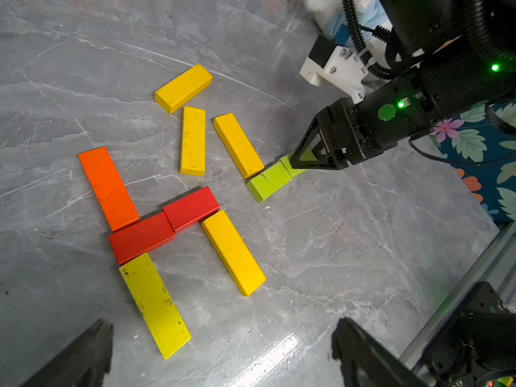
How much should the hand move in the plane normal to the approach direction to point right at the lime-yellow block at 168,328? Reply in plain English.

In the gripper's own frame, pointing the fingers straight at the lime-yellow block at 168,328 calls for a shift of 0.057 metres to the left and 0.110 metres down.

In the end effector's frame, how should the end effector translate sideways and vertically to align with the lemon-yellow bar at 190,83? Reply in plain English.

The in-plane displacement from the gripper axis to the lemon-yellow bar at 190,83 amounts to 0.055 metres to the left and 0.078 metres up.

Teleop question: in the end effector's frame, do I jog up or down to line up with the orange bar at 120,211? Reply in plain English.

To aim directly at the orange bar at 120,211, the end effector must shift, in its own frame, down.

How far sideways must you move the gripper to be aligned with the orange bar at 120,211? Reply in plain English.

The side offset from the fingertips to the orange bar at 120,211 works out to 0.112 metres to the left.

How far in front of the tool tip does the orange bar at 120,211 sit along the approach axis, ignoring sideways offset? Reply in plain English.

Measured along the approach axis, the fingertips are short of the orange bar at 120,211 by 0.145 metres.

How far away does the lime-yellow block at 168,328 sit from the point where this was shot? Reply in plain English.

In this image, the depth of the lime-yellow block at 168,328 is roughly 0.214 metres.

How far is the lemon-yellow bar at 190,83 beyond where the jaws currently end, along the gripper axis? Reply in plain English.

The forward offset of the lemon-yellow bar at 190,83 from the gripper's fingertips along the gripper's pointing direction is 0.302 metres.

